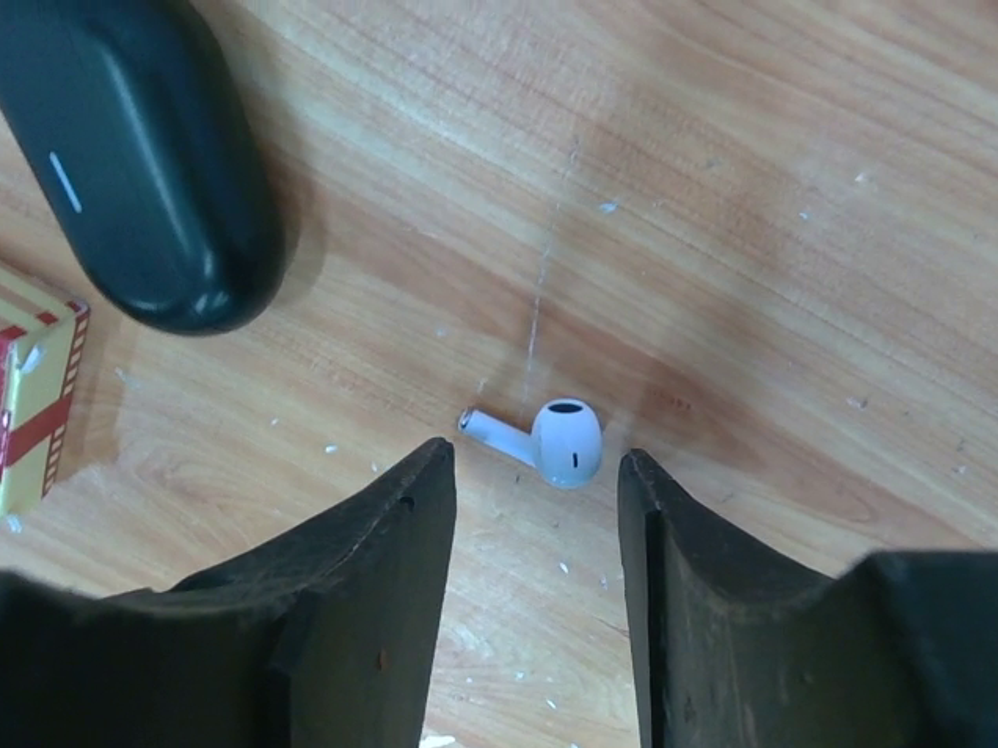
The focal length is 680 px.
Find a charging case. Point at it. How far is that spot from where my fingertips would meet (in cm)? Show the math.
Where the fingertips would meet: pixel (534, 454), depth: about 14.9 cm
Charging case: pixel (109, 77), depth: about 10.6 cm
Ahead = object depth - fingertip depth = 10.6 - 14.9 = -4.3 cm
Right of the fingertips: about -6.6 cm
Down from the fingertips: about -6.5 cm
Straight-line distance = sqrt(ahead^2 + right^2 + down^2) = sqrt((-4.3)^2 + (-6.6)^2 + (-6.5)^2) = 10.2 cm
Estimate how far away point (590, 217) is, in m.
0.13
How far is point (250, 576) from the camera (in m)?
0.08
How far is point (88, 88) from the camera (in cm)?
10.7
